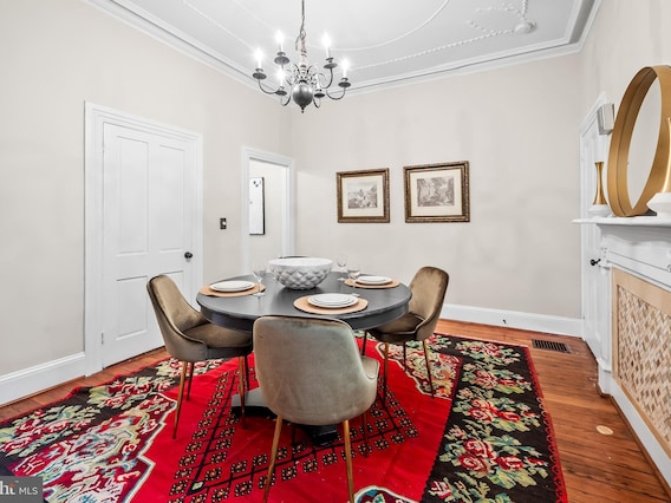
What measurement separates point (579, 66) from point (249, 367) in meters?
4.27

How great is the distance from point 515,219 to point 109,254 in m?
3.99

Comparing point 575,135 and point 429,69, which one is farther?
point 429,69

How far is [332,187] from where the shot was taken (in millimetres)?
4837

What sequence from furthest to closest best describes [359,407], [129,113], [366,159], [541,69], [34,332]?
[366,159] → [541,69] → [129,113] → [34,332] → [359,407]

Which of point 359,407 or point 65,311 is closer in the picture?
point 359,407

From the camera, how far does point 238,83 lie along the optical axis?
410 centimetres

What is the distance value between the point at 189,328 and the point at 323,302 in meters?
1.05

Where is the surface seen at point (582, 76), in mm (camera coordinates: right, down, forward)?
(2418, -1713, 3306)

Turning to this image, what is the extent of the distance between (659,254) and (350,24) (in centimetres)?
300

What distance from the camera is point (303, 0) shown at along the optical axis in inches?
106

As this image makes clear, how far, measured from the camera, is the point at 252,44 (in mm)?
3504

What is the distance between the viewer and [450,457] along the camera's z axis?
5.56 ft

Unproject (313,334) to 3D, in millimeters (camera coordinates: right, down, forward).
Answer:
(-80, 306, 1255)

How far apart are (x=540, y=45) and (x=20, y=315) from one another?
5.10 meters

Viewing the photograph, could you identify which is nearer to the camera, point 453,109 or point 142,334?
point 142,334

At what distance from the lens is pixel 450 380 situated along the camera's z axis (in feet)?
8.25

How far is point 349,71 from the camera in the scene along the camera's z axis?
4.13 m

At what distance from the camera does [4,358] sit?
2.30 metres

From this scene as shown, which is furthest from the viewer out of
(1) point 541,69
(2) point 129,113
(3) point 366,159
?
(3) point 366,159

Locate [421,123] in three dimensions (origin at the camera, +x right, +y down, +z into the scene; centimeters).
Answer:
(106, -158, 420)

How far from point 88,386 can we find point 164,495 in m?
1.50

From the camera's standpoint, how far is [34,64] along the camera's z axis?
240 cm
